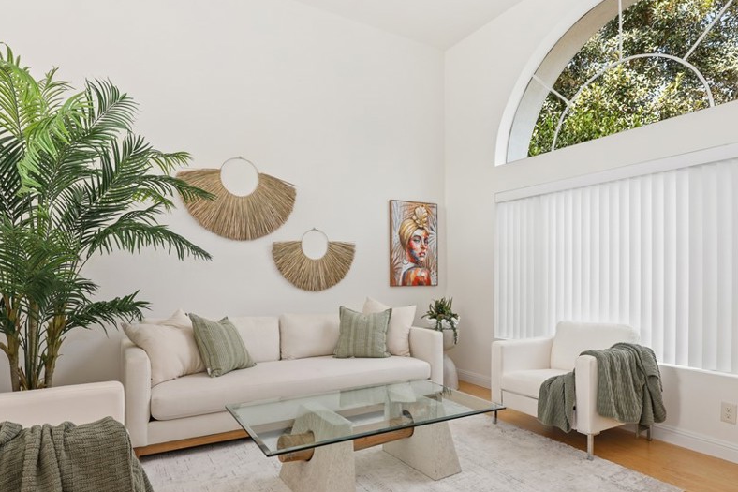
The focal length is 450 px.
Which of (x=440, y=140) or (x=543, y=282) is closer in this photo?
(x=543, y=282)

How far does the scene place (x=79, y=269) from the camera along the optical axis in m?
3.12

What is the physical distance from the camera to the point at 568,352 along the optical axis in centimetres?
335

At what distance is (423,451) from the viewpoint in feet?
7.93

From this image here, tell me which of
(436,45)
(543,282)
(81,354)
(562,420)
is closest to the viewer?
(562,420)

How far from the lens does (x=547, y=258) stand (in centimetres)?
391

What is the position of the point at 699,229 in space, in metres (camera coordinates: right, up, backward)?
(2.11, 0.10, -2.92)

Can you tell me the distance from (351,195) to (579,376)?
261 centimetres

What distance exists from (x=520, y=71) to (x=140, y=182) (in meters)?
3.38

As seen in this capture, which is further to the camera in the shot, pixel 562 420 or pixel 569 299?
pixel 569 299

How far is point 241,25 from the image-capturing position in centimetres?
402

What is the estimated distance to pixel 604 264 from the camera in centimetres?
348

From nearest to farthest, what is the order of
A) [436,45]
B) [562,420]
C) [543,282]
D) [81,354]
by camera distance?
[562,420] → [81,354] → [543,282] → [436,45]

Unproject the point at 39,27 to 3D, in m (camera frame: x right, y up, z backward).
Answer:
(-2.34, 1.55, -3.27)

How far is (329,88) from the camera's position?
14.5 feet

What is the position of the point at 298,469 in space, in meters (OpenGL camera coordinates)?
(-0.35, -1.12, -2.20)

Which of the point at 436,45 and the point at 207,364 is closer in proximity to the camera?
the point at 207,364

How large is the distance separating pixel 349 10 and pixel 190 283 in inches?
116

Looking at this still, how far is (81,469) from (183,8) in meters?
3.66

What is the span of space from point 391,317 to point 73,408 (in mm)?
2485

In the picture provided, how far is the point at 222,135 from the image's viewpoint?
3.87 meters

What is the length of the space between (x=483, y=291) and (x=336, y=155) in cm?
198

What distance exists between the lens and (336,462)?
2.04m
